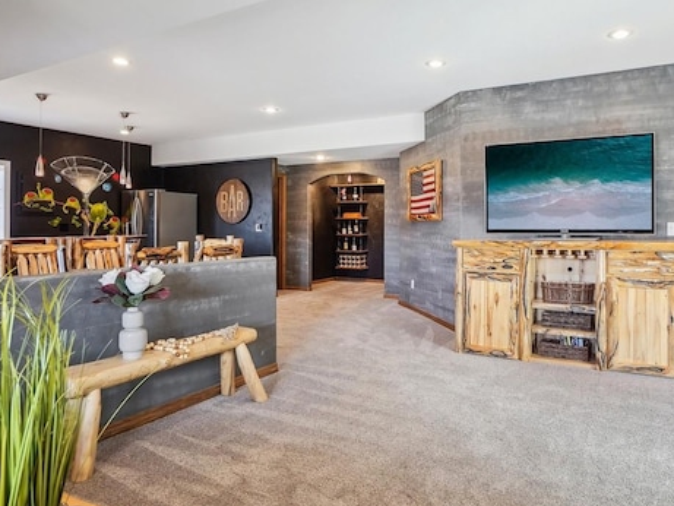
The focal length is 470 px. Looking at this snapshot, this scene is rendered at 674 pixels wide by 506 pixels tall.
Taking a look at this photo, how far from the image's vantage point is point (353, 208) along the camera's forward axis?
982 centimetres

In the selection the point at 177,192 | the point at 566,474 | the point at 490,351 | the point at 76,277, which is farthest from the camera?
the point at 177,192

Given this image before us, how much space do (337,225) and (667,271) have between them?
6.95m

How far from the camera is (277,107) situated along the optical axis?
5647 mm

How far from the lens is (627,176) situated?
12.7 feet

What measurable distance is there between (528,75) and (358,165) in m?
4.03

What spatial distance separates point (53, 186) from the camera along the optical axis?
701cm

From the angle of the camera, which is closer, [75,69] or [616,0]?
[616,0]

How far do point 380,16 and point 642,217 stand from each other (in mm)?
2816

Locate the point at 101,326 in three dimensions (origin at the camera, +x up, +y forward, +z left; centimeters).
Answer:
(-40, 280, 129)

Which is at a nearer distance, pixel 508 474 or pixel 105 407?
pixel 508 474

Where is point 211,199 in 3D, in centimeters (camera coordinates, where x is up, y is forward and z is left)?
(92, 818, 209)

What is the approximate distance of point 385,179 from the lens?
7628 millimetres

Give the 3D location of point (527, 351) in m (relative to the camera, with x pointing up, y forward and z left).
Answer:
(-0.84, 3.92, -1.63)

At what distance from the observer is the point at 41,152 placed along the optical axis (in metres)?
6.89

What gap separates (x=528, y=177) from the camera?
14.0 feet

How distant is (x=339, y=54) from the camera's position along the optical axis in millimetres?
3807

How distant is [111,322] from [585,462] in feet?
8.65

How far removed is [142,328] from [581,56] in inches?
148

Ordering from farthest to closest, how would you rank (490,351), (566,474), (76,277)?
1. (490,351)
2. (76,277)
3. (566,474)

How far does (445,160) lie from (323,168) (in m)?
3.54

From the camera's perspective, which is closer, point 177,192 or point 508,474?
point 508,474

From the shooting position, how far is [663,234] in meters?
3.87
